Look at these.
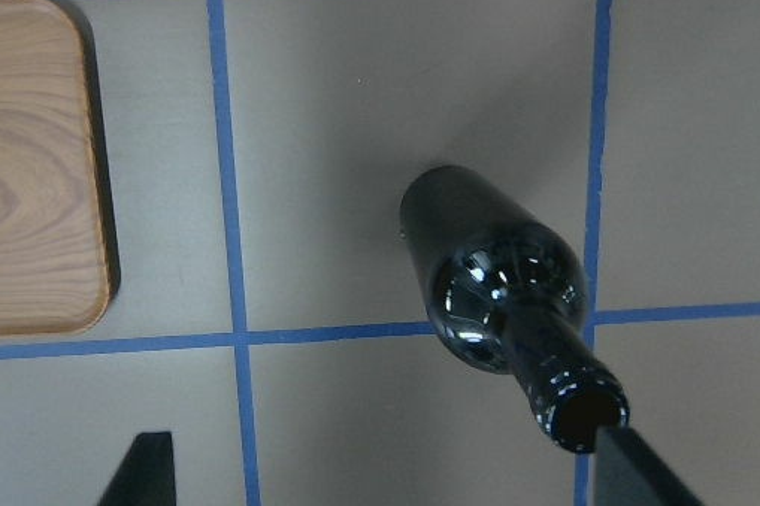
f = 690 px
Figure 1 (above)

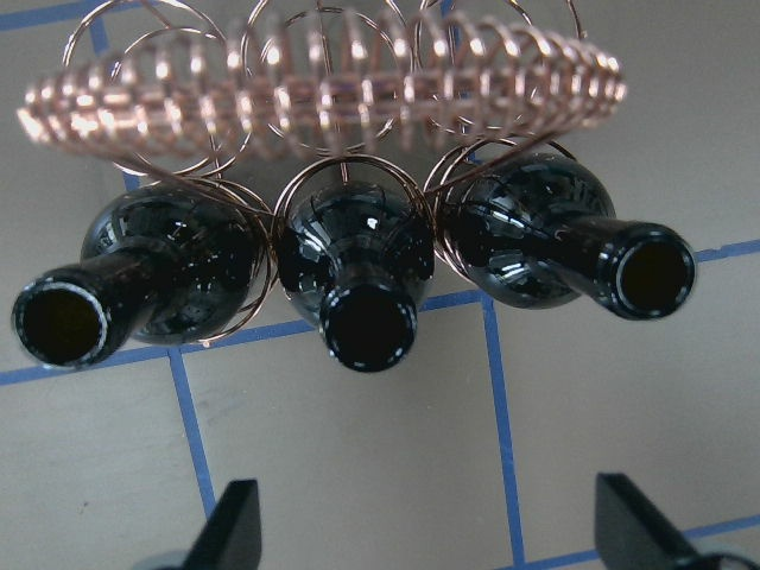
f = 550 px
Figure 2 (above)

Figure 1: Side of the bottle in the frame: right.
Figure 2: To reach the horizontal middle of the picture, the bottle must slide right.
